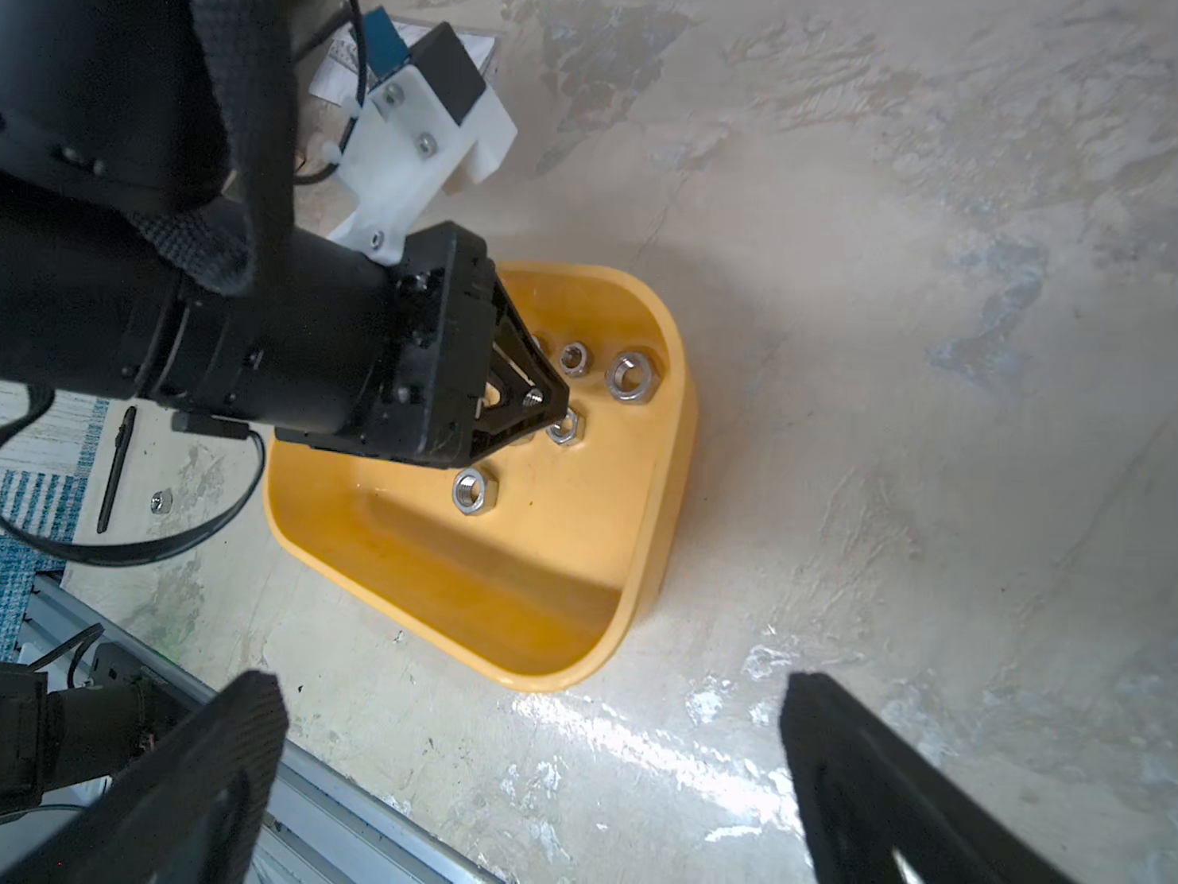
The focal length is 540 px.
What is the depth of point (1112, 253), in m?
0.193
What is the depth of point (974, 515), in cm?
19.9
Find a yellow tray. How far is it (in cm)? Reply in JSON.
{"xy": [527, 583], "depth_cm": 29.0}
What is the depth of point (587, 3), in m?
0.354
